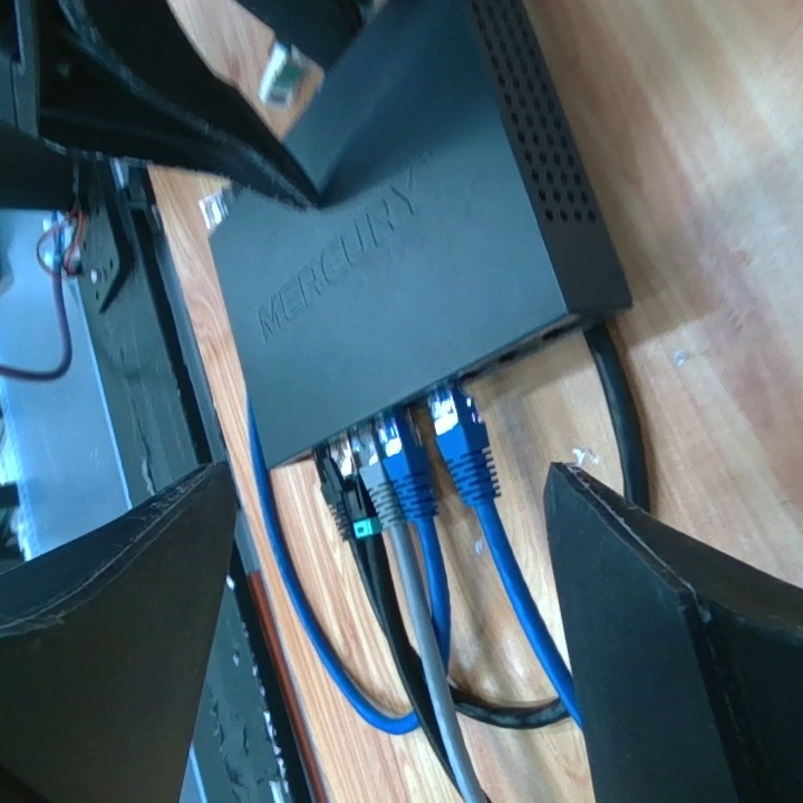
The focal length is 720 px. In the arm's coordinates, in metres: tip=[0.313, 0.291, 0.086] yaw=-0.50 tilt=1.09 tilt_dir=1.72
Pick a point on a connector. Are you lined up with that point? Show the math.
Connector: pixel (405, 455)
Going straight down, the gripper lands at: (584, 444)
Gap right in the image ≈ -0.050 m
Gap up in the image ≈ -0.007 m
Image right, in the arm's axes = (cos(yaw), sin(yaw)) = (cos(-0.50), sin(-0.50)) = (0.878, -0.479)
Image up, in the arm's axes = (-sin(yaw), cos(yaw)) = (0.479, 0.878)
Move = gap right * image right + gap up * image up = -0.050 * (0.878, -0.479) + (-0.007) * (0.479, 0.878) = (-0.047, 0.018) m
Goal = tip + move = (0.313, 0.291) + (-0.047, 0.018) = (0.266, 0.309) m
Distance to move = sqrt((-0.047)^2 + 0.018^2) = 0.050 m
Lined up (within 0.02 m)? 0.050 >= 0.02, so no
